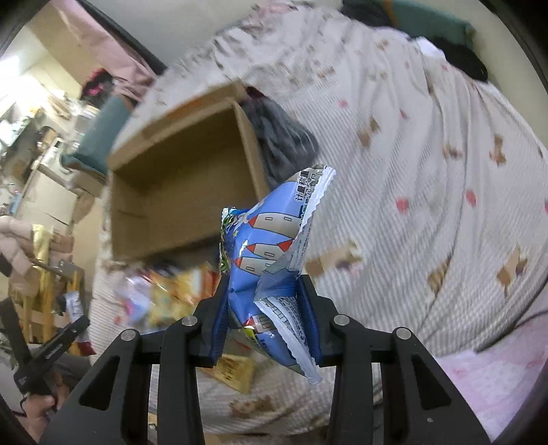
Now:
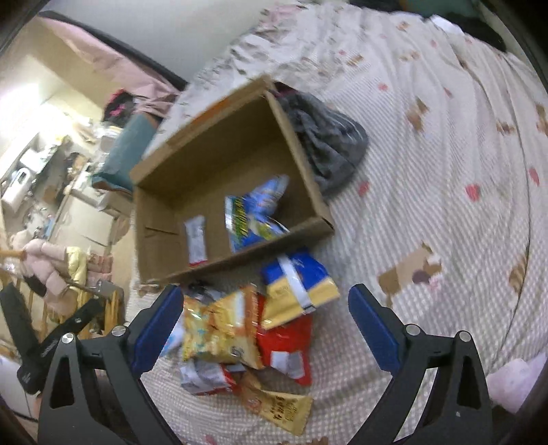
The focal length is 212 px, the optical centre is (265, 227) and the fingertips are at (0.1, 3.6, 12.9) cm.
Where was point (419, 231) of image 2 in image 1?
[347, 230]
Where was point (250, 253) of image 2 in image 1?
[209, 236]
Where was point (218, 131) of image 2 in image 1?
[190, 131]
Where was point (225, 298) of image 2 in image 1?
[186, 274]
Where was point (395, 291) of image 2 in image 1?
[318, 273]
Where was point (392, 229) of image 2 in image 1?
[322, 225]
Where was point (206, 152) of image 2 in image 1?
[178, 145]
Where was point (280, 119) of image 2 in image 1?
[242, 129]
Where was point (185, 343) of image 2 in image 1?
[152, 312]
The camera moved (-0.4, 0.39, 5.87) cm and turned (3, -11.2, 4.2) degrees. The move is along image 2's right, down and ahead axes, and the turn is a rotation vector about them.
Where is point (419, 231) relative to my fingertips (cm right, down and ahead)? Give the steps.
In image 1: (347, 230)
Lens distortion: too large to triangulate
Depth by eye ~ 17.9 cm
Right of the camera ~ 16.2 cm
Down from the camera ~ 0.4 cm
From the fingertips = (right, down, depth) - fingertips = (16.2, 0.4, 17.9) - (0.1, 3.6, 12.9) = (16.1, -3.2, 5.0) cm
Is that point where the fingertips would close? no
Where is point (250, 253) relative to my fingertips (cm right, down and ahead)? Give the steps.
In image 1: (209, 236)
Lens distortion: small
With the camera's turn undone = (209, 236) rotated by (-3, 11.2, -4.2) degrees = (253, 249)
Shift in y = 249 - 253 = -4 px, too small to triangulate
Depth by eye ~ 21.8 cm
Right of the camera = (x - centre x) * depth / focal length = (250 - 265) * 21.8 / 212 = -1.5 cm
Down from the camera = (y - centre y) * depth / focal length = (253 - 227) * 21.8 / 212 = 2.7 cm
From the fingertips = (right, down, depth) - fingertips = (-1.5, 2.7, 21.8) - (0.1, 3.6, 12.9) = (-1.6, -0.9, 8.9) cm
Is that point where the fingertips would close? no
